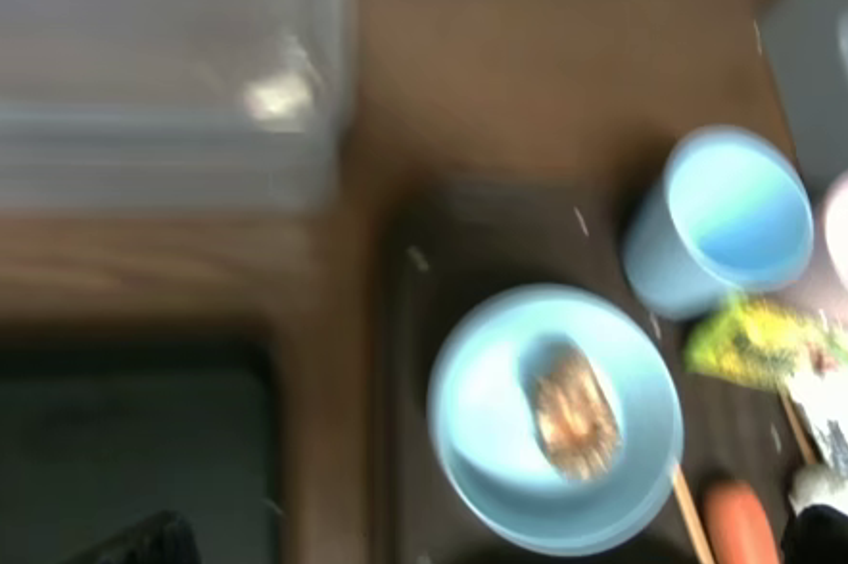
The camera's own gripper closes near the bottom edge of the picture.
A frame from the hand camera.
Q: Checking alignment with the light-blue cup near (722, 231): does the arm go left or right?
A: Pretty sure it's right.
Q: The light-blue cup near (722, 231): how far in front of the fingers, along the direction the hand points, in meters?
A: About 0.261m.
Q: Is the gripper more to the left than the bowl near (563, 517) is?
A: yes
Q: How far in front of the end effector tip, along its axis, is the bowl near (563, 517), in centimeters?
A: The bowl near (563, 517) is 15.9cm ahead.
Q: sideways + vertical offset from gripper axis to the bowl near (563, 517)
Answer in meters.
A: Shift 0.034m right and 0.148m down.
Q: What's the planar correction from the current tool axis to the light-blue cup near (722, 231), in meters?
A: Move 0.127m right and 0.036m down.
